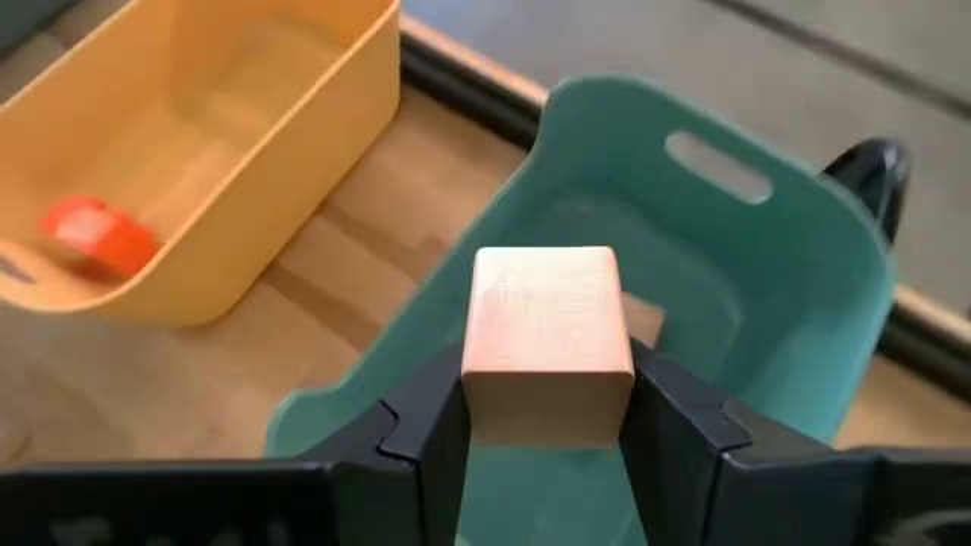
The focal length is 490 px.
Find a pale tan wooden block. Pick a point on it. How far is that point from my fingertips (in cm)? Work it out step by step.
Where the fingertips would meet: pixel (542, 358), depth: about 10.9 cm
Pale tan wooden block: pixel (546, 343), depth: about 8.8 cm
Forward = object depth - fingertip depth = 8.8 - 10.9 = -2.1 cm
Right of the fingertips: about -0.1 cm
Down from the fingertips: about -0.6 cm
Total distance = sqrt(forward^2 + right^2 + down^2) = sqrt((-2.1)^2 + (-0.1)^2 + (-0.6)^2) = 2.2 cm
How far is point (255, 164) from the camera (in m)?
0.187
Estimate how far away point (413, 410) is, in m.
0.072
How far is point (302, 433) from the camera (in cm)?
16.2
